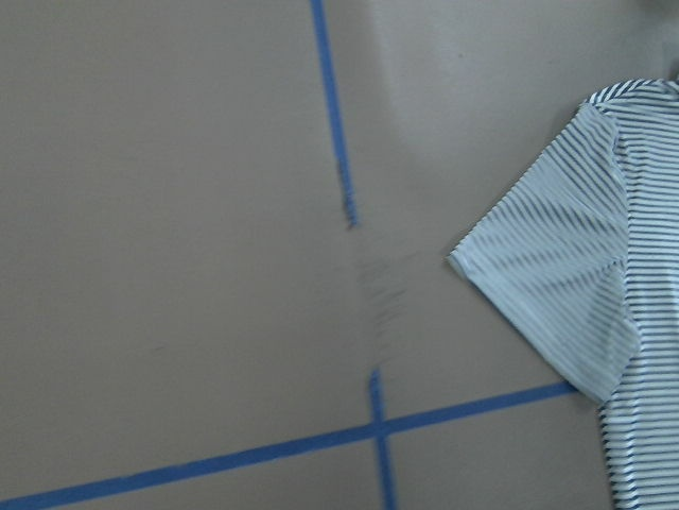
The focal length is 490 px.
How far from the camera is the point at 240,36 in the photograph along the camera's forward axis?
1.264 ft

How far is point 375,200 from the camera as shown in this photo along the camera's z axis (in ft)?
1.264

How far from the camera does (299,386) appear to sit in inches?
13.66

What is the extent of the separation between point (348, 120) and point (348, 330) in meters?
0.165

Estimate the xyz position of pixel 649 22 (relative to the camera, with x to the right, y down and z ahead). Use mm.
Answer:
(306, -232, 484)

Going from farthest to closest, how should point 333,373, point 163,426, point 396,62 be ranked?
point 396,62 → point 333,373 → point 163,426

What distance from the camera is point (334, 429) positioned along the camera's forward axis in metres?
0.347

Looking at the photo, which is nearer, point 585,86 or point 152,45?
point 152,45

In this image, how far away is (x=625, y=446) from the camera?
392 millimetres

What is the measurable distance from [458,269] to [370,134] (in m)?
0.128

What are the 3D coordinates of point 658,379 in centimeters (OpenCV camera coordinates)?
(26.5, 10.1, 40.9)

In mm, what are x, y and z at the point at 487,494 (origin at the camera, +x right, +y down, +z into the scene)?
(108, 174, 362)

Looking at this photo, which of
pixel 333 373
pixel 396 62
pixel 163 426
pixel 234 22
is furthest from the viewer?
pixel 396 62

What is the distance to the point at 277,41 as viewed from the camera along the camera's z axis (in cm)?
39.1

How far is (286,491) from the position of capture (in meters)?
0.332

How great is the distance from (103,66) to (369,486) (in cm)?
35.6

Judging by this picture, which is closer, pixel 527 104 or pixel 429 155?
pixel 429 155

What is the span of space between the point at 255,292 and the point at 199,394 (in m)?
0.078

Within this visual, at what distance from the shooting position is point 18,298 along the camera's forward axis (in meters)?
0.319

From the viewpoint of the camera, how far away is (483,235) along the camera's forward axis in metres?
0.400

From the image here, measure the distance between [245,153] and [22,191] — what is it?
0.152 m

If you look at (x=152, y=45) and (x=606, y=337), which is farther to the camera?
(x=606, y=337)

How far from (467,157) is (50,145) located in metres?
0.314
